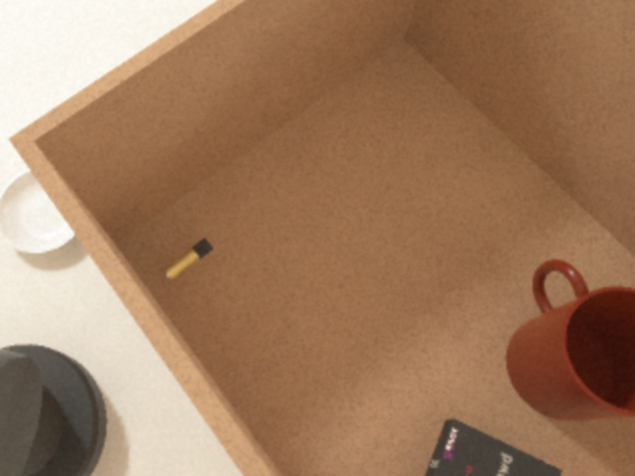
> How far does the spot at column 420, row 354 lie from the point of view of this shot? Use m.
around 0.558 meters
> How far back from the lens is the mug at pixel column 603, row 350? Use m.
around 0.569 meters
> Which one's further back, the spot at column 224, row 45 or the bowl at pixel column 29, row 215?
the bowl at pixel column 29, row 215
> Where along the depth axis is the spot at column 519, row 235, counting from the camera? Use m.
around 0.602 meters
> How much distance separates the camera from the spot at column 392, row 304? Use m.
around 0.571 meters
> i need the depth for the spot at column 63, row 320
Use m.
around 0.544 meters
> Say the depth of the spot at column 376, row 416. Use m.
around 0.538 meters
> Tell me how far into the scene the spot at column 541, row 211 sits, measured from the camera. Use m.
around 0.611 meters
